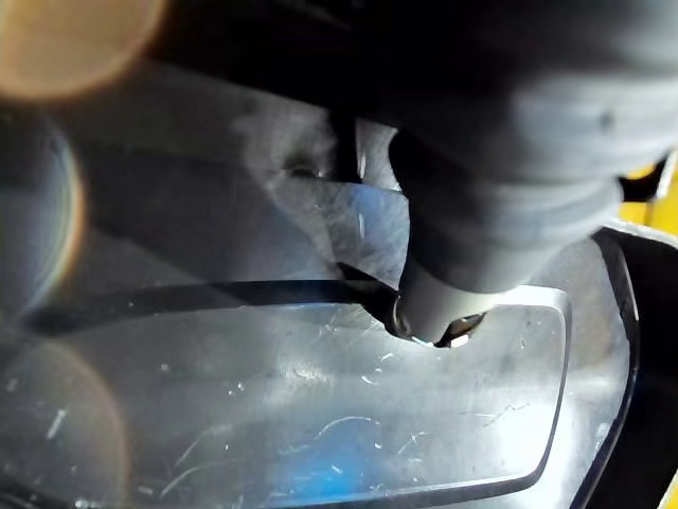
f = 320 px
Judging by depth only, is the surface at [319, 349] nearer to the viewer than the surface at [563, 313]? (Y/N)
Y
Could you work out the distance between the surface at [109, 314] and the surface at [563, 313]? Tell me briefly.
~23.9cm
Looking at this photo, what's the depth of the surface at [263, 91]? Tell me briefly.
Its depth is about 14.8cm.
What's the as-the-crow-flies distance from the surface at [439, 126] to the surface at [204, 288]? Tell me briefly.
It's about 11.7cm.
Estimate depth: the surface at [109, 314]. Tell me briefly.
Estimated at 15.2cm.
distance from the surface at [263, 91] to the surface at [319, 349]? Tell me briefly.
Straight line: 11.9cm.
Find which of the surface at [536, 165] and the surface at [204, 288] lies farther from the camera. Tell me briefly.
The surface at [204, 288] lies farther out.
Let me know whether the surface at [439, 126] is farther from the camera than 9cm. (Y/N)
N
